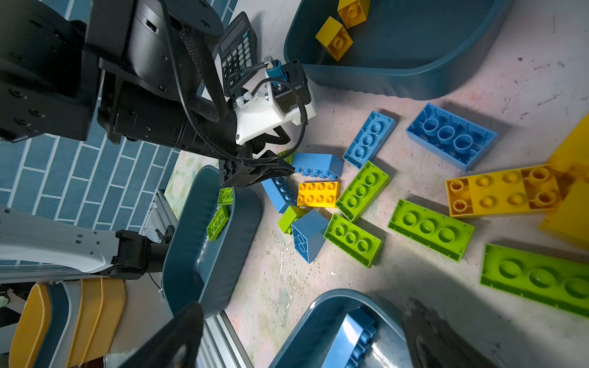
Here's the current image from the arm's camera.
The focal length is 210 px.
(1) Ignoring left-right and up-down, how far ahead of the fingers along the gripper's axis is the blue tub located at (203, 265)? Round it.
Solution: 0.27 m.
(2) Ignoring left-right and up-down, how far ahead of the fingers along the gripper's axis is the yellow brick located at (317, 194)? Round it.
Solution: 0.19 m.
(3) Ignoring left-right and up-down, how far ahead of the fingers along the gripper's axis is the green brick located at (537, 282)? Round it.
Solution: 0.04 m.
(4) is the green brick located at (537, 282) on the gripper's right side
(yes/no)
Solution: Yes
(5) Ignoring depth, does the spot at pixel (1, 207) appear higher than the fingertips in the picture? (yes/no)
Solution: Yes.
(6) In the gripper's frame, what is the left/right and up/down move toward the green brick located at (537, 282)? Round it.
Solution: The in-plane displacement from the gripper axis to the green brick located at (537, 282) amounts to 0.17 m to the right and 0.03 m down.
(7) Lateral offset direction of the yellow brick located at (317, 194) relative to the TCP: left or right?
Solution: For the yellow brick located at (317, 194), it's right.
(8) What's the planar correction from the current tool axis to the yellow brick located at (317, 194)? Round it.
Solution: The gripper should go 0.03 m to the right and 0.04 m down.
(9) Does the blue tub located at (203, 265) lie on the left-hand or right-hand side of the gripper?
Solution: Left, I think.
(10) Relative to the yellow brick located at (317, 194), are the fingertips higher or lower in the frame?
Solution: In the frame, the fingertips appear lower than the yellow brick located at (317, 194).
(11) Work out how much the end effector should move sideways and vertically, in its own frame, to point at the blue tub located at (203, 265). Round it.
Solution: The alignment correction needed for the blue tub located at (203, 265) in the end effector's frame is 0.20 m to the left and 0.24 m down.
